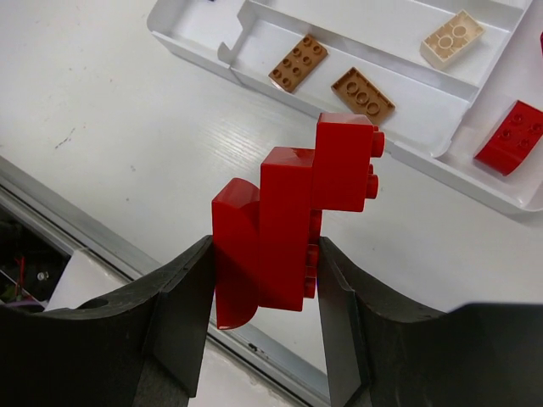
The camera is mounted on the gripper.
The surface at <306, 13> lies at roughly 0.39 m from the camera.
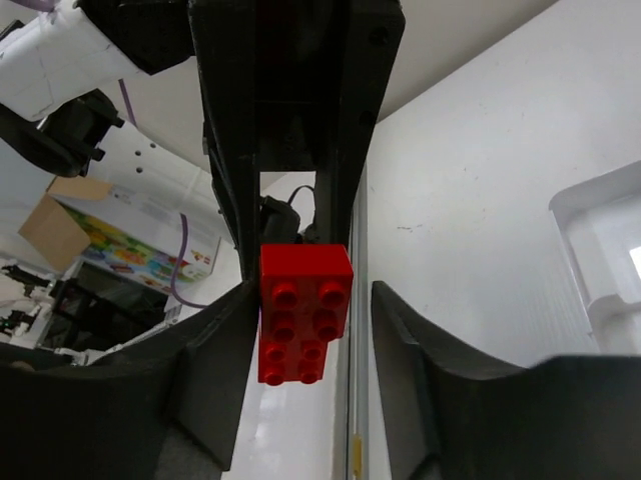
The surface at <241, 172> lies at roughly 0.16 m from the camera.
